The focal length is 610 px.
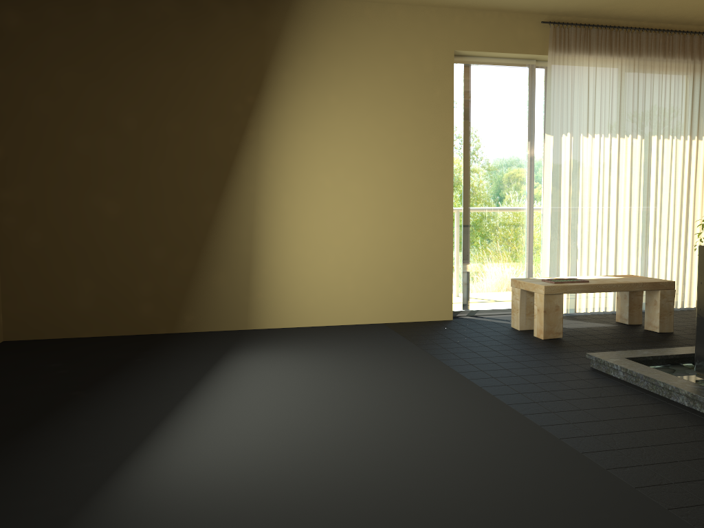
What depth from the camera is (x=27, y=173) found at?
4.51 metres

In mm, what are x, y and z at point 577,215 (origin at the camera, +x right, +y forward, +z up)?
(2028, 5490, 353)

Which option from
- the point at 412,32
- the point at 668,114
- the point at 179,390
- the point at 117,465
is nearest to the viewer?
the point at 117,465

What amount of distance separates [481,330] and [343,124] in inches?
79.2

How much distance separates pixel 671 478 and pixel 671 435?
461 millimetres

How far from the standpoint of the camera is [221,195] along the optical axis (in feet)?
15.9

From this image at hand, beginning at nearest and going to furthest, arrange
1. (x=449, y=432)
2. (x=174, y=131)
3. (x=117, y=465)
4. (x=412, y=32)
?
(x=117, y=465)
(x=449, y=432)
(x=174, y=131)
(x=412, y=32)

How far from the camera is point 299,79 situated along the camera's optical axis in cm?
490

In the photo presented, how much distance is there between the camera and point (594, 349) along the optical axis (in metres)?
4.16

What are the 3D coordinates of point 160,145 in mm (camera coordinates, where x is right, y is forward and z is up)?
(-1478, 4706, 844)

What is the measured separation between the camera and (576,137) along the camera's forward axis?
5436 mm

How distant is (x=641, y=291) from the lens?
5.04 m

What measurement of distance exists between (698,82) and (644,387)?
12.4 feet

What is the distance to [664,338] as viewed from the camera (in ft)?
14.8

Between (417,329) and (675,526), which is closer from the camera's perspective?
(675,526)

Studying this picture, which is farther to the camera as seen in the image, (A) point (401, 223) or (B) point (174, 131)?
(A) point (401, 223)

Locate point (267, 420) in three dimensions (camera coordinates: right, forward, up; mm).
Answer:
(-387, 2777, -755)

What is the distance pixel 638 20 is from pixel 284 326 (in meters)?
4.17

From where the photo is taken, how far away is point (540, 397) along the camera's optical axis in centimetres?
310

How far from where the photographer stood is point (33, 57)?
14.7 ft

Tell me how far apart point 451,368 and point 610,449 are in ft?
4.37

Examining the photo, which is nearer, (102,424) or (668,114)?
(102,424)

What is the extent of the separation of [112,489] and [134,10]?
12.3 feet
